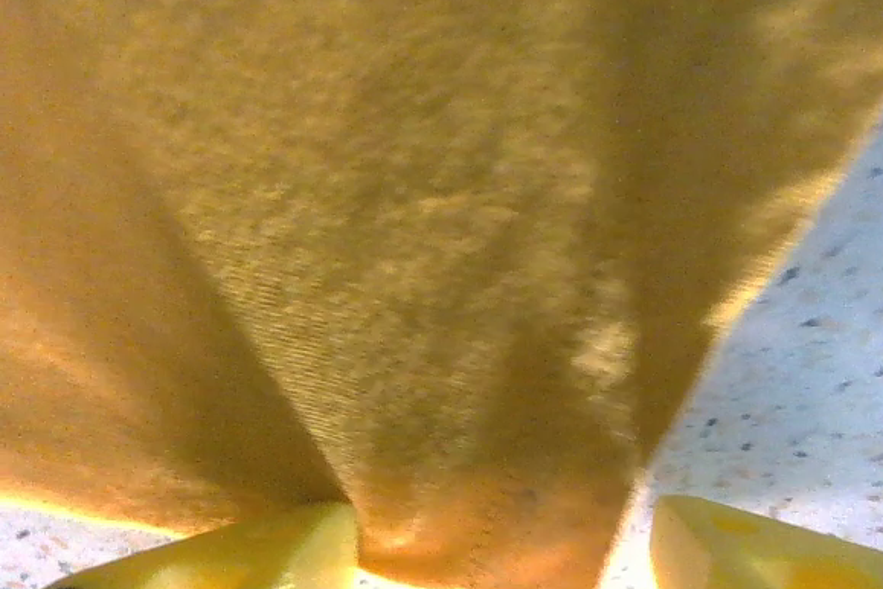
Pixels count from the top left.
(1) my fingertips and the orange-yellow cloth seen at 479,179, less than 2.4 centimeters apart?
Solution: no
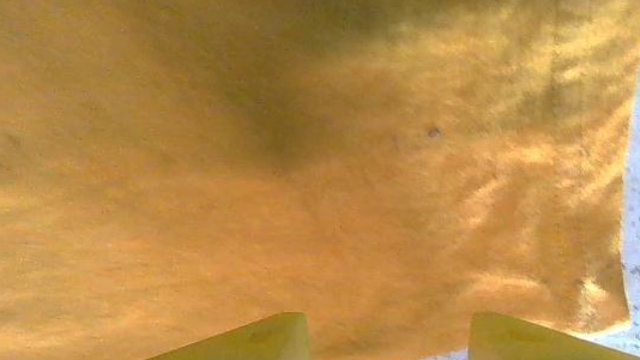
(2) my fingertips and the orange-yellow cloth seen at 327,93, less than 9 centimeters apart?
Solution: yes
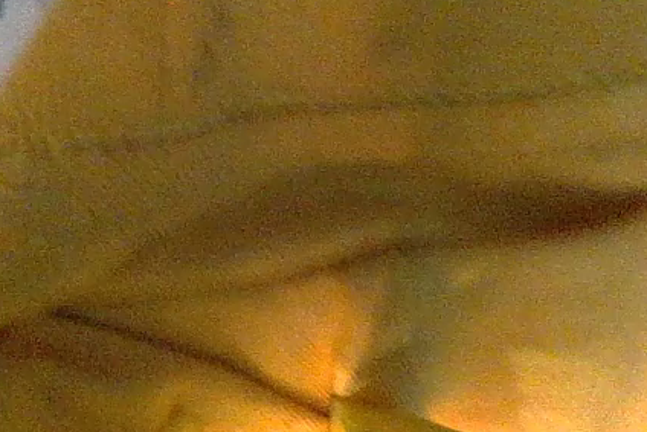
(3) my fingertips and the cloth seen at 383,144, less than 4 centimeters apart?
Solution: no
